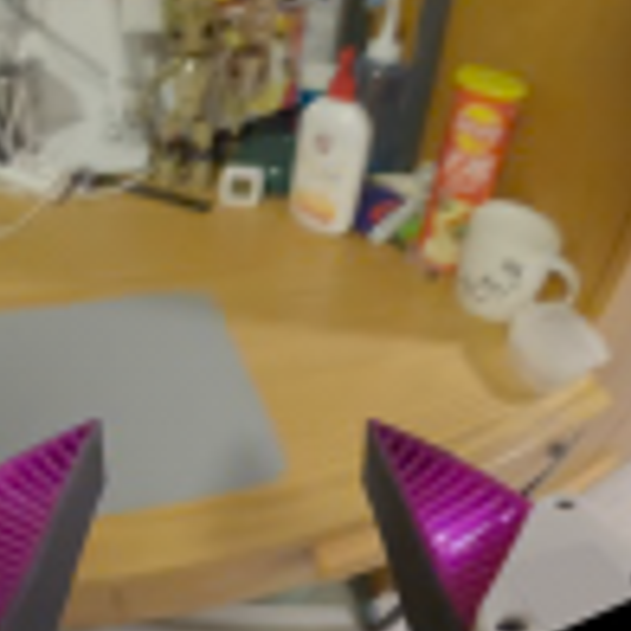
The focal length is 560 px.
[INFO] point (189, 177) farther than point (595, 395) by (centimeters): 16.3
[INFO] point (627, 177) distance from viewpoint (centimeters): 43.1
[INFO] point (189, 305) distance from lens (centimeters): 50.7
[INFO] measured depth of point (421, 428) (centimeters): 44.6
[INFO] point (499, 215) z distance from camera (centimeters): 53.6
